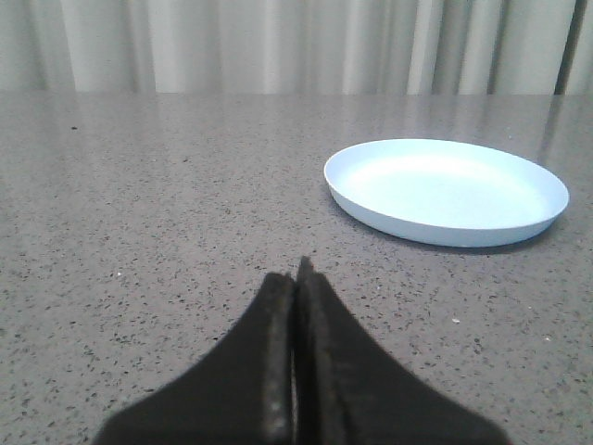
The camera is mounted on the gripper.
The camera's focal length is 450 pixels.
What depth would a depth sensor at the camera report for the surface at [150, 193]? Around 37.8 cm
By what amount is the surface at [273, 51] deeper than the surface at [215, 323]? Around 48.5 cm
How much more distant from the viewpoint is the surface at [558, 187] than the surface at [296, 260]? Around 5.9 cm
